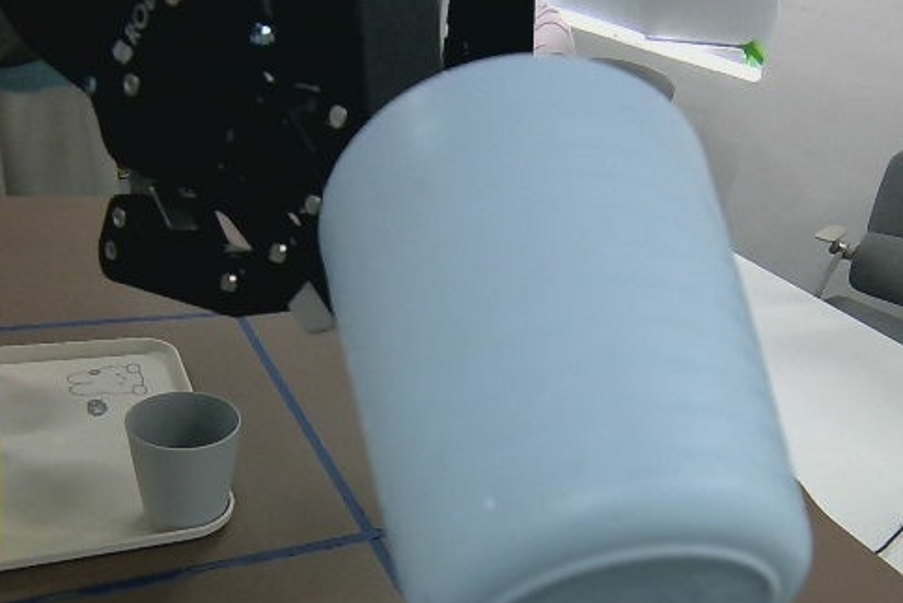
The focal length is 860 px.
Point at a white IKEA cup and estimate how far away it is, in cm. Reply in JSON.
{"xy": [592, 501], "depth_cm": 12.1}
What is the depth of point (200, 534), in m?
0.627
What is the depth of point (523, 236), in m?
0.139
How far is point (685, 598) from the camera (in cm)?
13.9
